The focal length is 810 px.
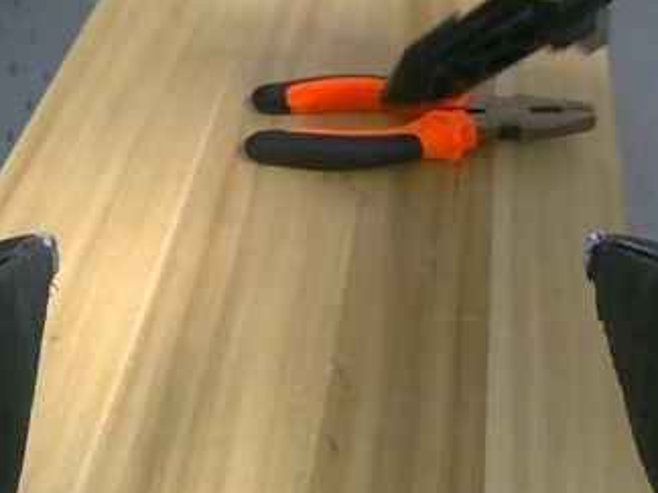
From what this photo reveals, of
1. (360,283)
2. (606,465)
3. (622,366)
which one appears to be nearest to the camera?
(622,366)

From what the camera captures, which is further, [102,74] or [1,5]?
[102,74]

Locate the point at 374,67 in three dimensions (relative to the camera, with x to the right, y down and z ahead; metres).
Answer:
(0.023, -0.090, 0.400)

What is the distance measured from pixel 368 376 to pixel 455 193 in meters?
0.095

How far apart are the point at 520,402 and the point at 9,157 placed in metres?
0.254

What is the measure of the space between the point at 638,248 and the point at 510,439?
0.630 ft

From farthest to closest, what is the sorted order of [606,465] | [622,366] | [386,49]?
[386,49] > [606,465] > [622,366]

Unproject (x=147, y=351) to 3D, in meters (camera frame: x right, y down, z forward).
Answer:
(-0.070, 0.040, 0.306)

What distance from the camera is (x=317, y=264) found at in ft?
1.076

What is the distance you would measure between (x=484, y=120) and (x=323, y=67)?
90mm

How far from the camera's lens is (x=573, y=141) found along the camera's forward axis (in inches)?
14.22

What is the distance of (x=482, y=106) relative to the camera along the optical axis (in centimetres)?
36.3

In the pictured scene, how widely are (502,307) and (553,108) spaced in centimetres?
10.6

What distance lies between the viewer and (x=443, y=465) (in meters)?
0.275

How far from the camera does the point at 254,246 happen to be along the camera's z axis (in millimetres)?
335

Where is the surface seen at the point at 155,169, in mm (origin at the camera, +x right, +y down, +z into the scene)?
(-80, -36, 365)

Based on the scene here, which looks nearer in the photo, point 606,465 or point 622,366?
point 622,366

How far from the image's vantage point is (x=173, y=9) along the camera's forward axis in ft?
1.456

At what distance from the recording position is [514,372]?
29.4 centimetres

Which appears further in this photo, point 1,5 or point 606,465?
point 1,5

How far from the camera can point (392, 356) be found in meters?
0.301

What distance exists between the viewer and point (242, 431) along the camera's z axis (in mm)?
285

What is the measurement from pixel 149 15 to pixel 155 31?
0.68 inches
